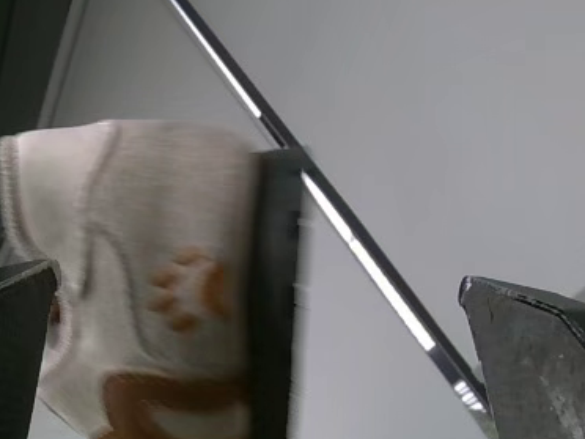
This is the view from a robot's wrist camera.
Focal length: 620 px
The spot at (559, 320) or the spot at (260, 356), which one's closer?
spot at (559, 320)

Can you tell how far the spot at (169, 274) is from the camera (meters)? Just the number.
0.116

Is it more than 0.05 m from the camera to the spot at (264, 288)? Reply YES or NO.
YES

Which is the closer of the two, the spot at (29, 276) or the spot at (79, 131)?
spot at (29, 276)

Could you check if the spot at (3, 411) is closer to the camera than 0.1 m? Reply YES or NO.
YES

